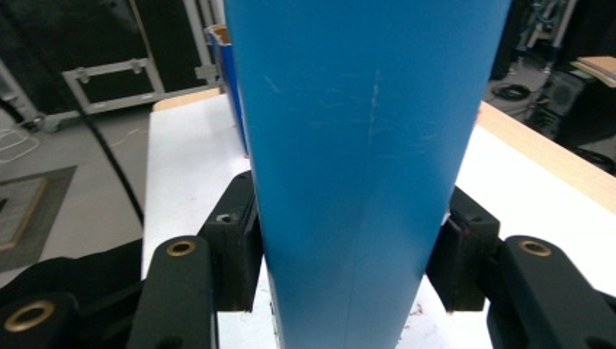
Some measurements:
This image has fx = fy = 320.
Q: Depth estimate for the bottle at 363,146, please.
A: 53 mm
Q: How far into the scene is the point at 525,134, counting from the camera?
A: 495 mm
Q: Please identify which of the point at 580,172 and the point at 201,73 is nearest the camera.
A: The point at 580,172
Q: How far into the scene is the point at 401,234, counting from the camera?
A: 67 mm
Q: Which is more close to camera, the point at 192,303 or the point at 189,87?
A: The point at 192,303
Q: How far is the point at 169,195 from where the picture was taken?
A: 422 mm
